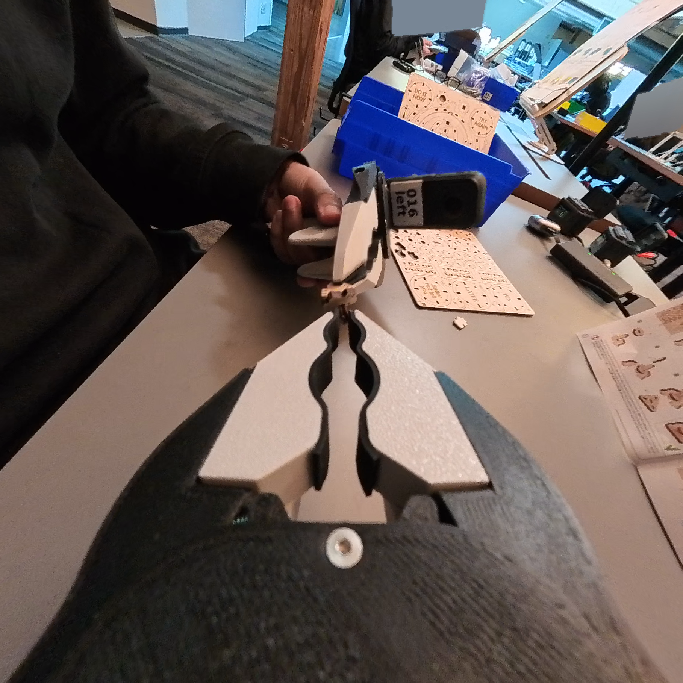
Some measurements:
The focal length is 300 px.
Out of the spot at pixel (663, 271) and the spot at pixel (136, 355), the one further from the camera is the spot at pixel (663, 271).
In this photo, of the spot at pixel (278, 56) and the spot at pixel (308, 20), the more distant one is the spot at pixel (278, 56).
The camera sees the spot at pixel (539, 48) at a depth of 4.40 m.
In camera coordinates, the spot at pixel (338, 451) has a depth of 0.21 m.
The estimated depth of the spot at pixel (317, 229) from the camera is 0.22 m.
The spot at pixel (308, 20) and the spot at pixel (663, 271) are 2.61 m apart.
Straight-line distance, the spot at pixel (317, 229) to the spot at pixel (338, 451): 0.16 m.
